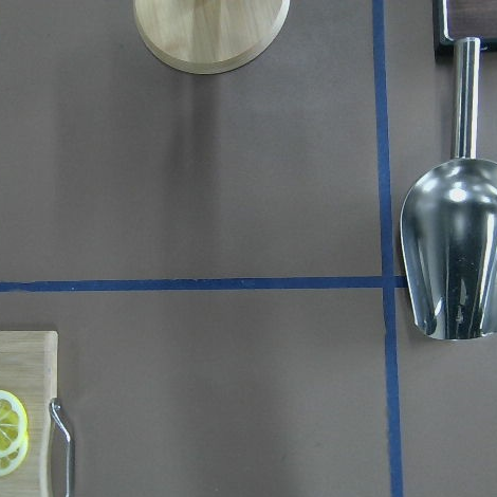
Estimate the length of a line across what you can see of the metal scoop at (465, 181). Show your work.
Physical size ≈ 23.7 cm
Edges: (465, 38), (465, 338)
Size in pixels = 338 − 38 = 300 px
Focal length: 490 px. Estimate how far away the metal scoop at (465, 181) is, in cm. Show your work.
Distance = focal length × physical size / size in pixels = 490 × 23.7 / 300 = 38.7 cm
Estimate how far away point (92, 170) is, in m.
0.47
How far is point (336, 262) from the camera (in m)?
0.43
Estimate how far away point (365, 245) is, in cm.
43.1
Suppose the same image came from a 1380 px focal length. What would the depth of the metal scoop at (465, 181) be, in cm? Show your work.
Distance = focal length × physical size / size in pixels = 1380 × 23.7 / 300 = 109.0 cm
